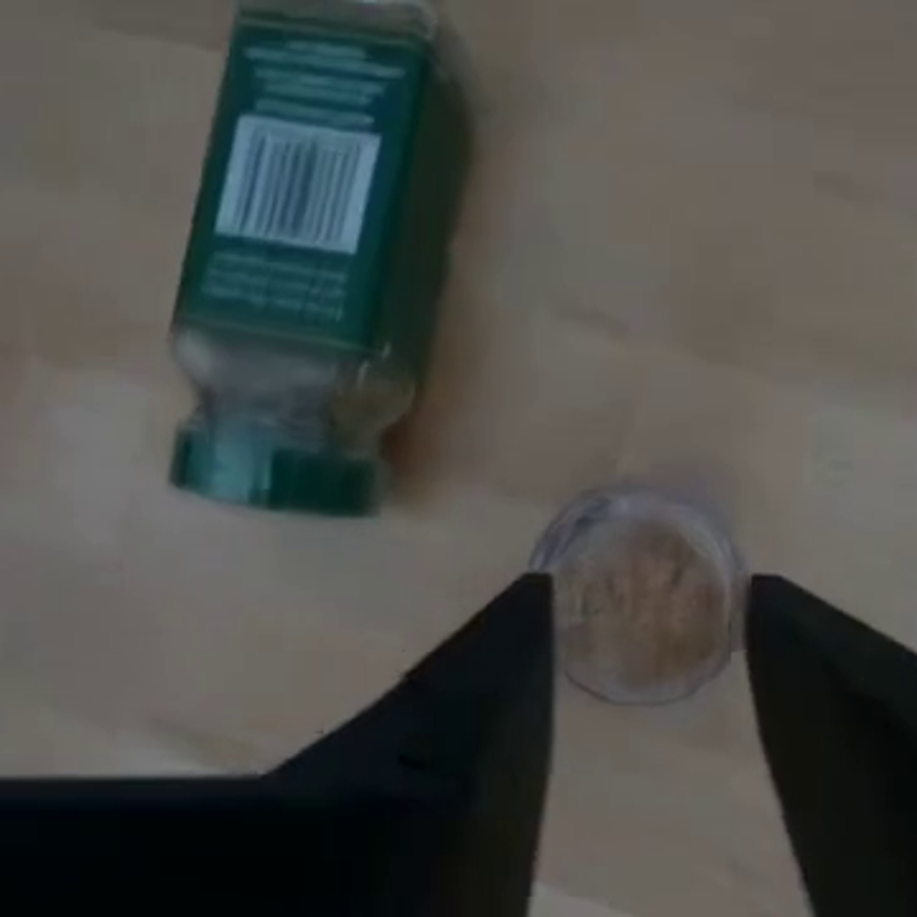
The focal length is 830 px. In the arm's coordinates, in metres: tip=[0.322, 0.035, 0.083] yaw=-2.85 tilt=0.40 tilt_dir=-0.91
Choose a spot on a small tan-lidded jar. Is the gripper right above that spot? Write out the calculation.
Small tan-lidded jar: pixel (638, 559)
Spot straight below the gripper: (663, 581)
Offset right in the picture ~ -0.004 m
Offset up in the picture ~ 0.004 m
Picture right, in the arm's axes = (cos(yaw), sin(yaw)) = (cos(-2.85), sin(-2.85)) = (-0.958, -0.287)
Picture up, in the arm's axes = (-sin(yaw), cos(yaw)) = (0.287, -0.958)
Move = offset right * picture right + offset up * picture up = -0.004 * (-0.958, -0.287) + 0.004 * (0.287, -0.958) = (0.005, -0.003) m
Target = tip + move = (0.322, 0.035) + (0.005, -0.003) = (0.327, 0.032) m
Distance to move = sqrt(0.005**2 + (-0.003)**2) = 0.006 m
Lined up (within 0.02 m)? 0.006 < 0.02, so yes
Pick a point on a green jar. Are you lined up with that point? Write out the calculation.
Green jar: pixel (317, 263)
Spot straight below the gripper: (663, 581)
Offset right in the picture ~ -0.066 m
Offset up in the picture ~ 0.057 m
Picture right, in the arm's axes = (cos(yaw), sin(yaw)) = (cos(-2.85), sin(-2.85)) = (-0.958, -0.287)
Picture up, in the arm's axes = (-sin(yaw), cos(yaw)) = (0.287, -0.958)
Move = offset right * picture right + offset up * picture up = -0.066 * (-0.958, -0.287) + 0.057 * (0.287, -0.958) = (0.080, -0.036) m
Target = tip + move = (0.322, 0.035) + (0.080, -0.036) = (0.402, -0.001) m
Distance to move = sqrt(0.080**2 + (-0.036)**2) = 0.088 m
Lined up (within 0.02 m)? 0.088 >= 0.02, so no
